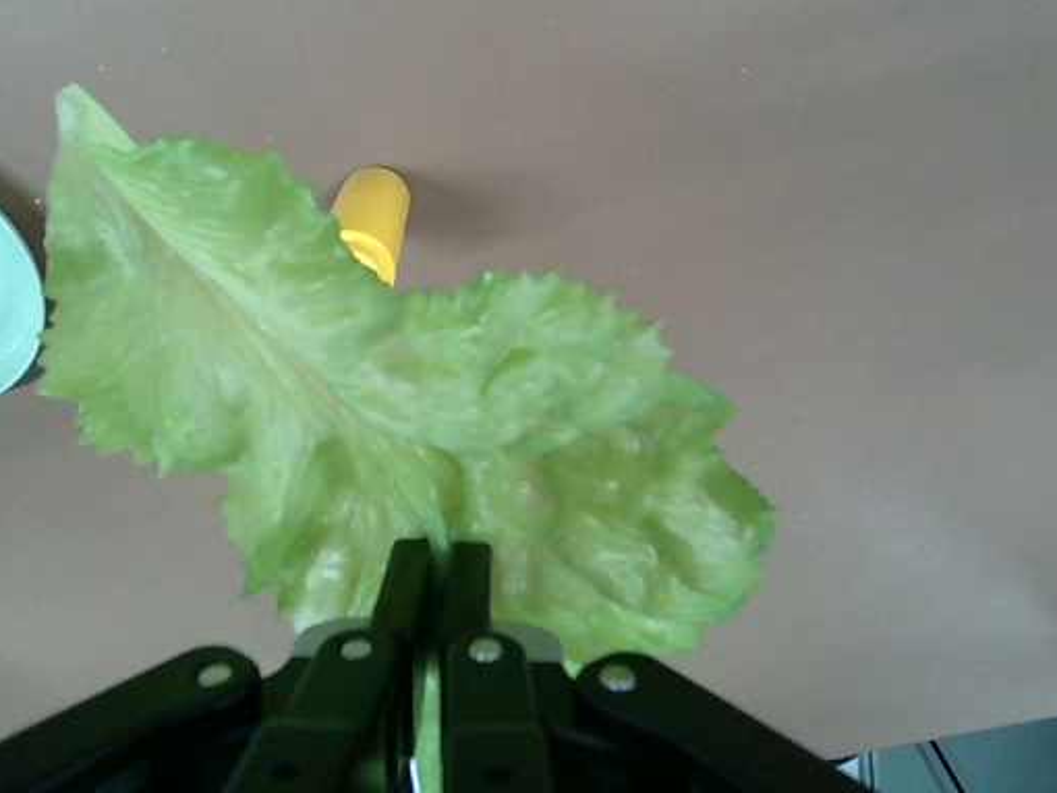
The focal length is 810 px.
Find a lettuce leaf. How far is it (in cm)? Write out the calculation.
Position in the image: (504, 410)
Endpoints: (47, 285), (751, 588)
Size in pixels = √((751 − 47)² + (588 − 285)²) = 766 px
Actual size ≈ 14.4 cm
Depth = focal length × actual size / size in pixels = 810 × 14.4 / 766 = 15.2 cm
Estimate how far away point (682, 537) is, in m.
0.15
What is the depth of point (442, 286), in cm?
58.1
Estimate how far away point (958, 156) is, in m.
0.56
